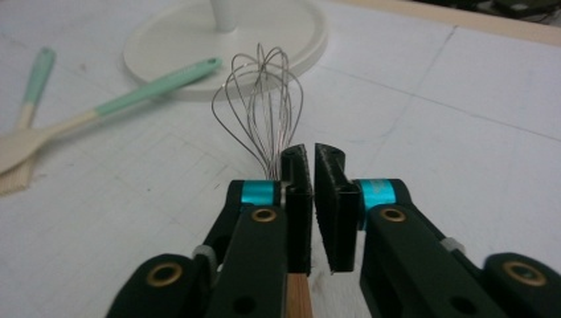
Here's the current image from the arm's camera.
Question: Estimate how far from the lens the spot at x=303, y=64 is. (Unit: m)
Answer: About 0.250m.

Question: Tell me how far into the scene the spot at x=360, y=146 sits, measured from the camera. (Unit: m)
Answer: About 0.195m.

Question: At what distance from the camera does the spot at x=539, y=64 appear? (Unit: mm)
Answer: About 241mm.

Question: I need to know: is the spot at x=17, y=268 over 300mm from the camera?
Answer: No.

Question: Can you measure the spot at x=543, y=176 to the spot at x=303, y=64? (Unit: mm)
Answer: About 183mm.

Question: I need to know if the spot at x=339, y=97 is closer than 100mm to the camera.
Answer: No.

